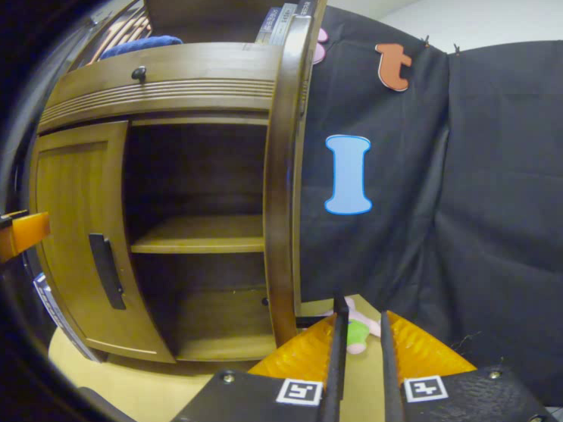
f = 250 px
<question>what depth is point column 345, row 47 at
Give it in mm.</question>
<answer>711 mm.</answer>
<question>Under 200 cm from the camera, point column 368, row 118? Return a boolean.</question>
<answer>True</answer>
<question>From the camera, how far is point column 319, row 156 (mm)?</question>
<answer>787 mm.</answer>
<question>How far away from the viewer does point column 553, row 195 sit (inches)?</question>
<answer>14.4 in.</answer>
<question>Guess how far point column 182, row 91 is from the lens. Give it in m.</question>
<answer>0.307 m.</answer>
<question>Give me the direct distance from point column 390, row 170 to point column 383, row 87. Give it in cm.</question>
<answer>38.3 cm.</answer>
